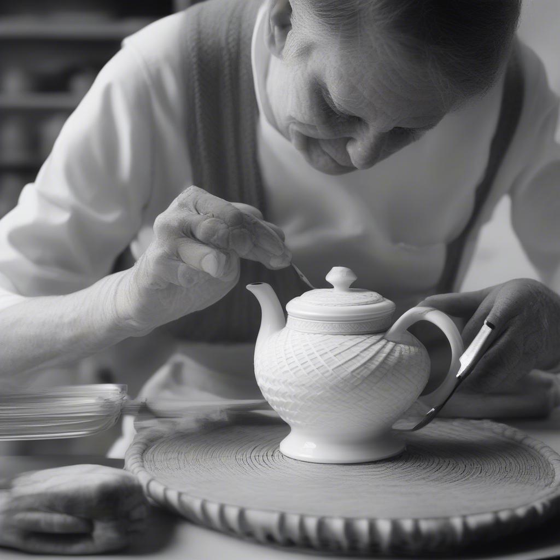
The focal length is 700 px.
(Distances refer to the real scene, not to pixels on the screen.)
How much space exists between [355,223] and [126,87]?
0.43 meters

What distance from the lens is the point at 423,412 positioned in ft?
3.28

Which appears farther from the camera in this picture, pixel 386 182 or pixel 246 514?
pixel 386 182

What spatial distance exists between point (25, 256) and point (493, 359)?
0.72m

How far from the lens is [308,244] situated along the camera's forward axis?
120 centimetres

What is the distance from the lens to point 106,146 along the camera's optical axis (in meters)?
1.10

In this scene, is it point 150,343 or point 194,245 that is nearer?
point 194,245

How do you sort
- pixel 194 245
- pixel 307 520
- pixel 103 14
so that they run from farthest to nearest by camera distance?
1. pixel 103 14
2. pixel 194 245
3. pixel 307 520

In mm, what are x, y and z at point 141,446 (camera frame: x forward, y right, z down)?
(812, -161, 195)

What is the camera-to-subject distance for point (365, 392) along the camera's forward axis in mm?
749

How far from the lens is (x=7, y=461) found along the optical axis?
0.82m

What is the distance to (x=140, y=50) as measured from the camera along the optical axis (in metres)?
1.12

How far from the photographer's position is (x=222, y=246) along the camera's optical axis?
0.78m

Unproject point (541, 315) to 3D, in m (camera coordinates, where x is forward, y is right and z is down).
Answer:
(1.00, 0.38, 0.05)

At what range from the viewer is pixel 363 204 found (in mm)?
1184

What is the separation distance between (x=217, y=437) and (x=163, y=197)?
1.58 ft

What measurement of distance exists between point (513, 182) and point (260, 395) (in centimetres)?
62

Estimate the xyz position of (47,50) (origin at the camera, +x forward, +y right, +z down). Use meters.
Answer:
(2.13, -0.71, -0.71)

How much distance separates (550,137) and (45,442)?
1.00 metres

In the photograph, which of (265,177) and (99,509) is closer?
(99,509)

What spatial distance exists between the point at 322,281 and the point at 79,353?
43 centimetres

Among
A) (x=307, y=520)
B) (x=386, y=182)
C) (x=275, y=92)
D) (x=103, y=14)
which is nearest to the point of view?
(x=307, y=520)

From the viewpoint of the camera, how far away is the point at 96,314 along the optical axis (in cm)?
96
